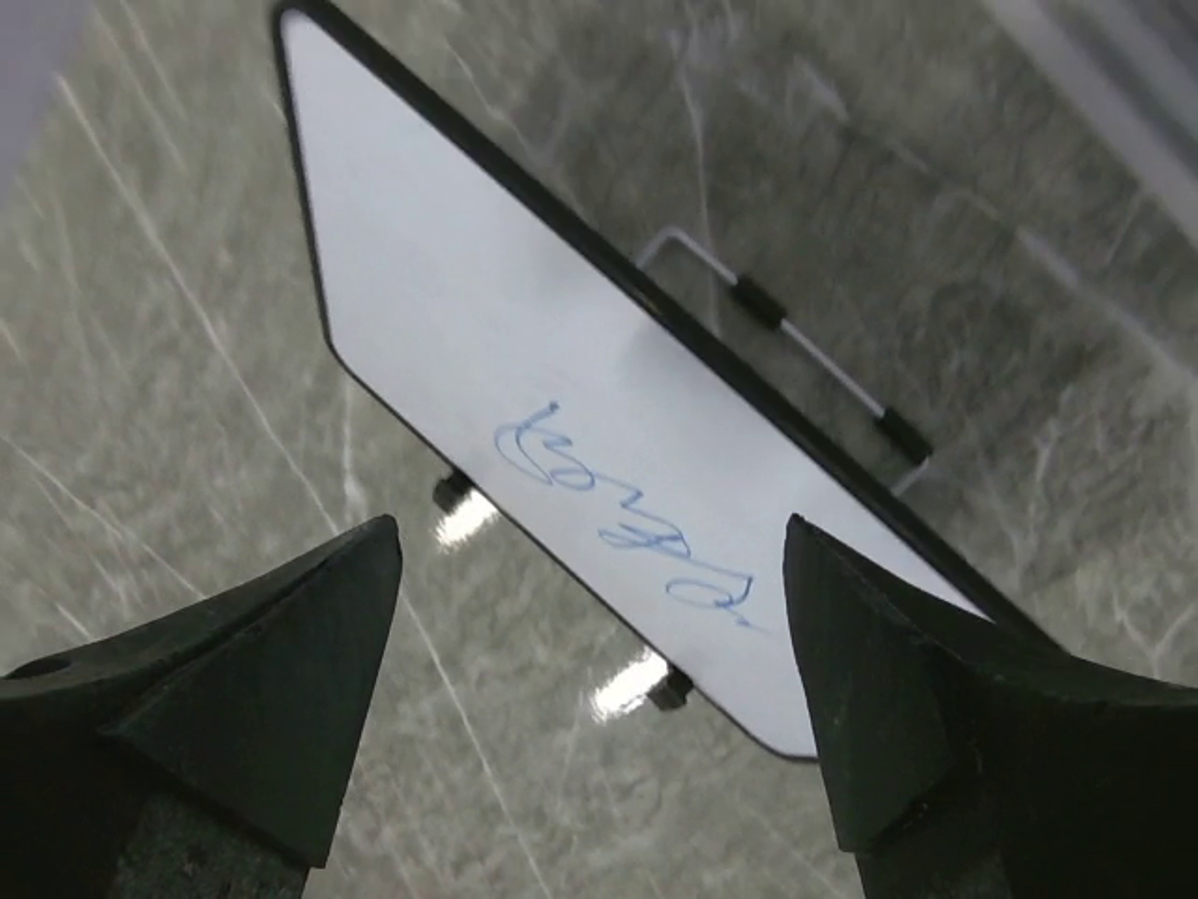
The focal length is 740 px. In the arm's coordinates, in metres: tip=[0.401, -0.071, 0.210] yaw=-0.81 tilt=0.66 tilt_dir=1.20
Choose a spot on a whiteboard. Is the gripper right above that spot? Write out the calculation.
Whiteboard: at (483, 313)
Where the gripper would land: (672, 444)
Offset right in the image ≈ -0.064 m
Offset up in the image ≈ 0.035 m
Image right, in the arm's axes = (cos(yaw), sin(yaw)) = (cos(-0.81), sin(-0.81)) = (0.689, -0.724)
Image up, in the arm's axes = (-sin(yaw), cos(yaw)) = (0.724, 0.689)
Move = offset right × image right + offset up × image up = -0.064 × (0.689, -0.724) + 0.035 × (0.724, 0.689) = (-0.019, 0.070) m
New position = tip + move = (0.401, -0.071) + (-0.019, 0.070) = (0.382, -0.001) m
Distance to move = √((-0.019)² + 0.070²) = 0.073 m
Lined up (within 0.02 m)? 0.073 ≥ 0.02, so no
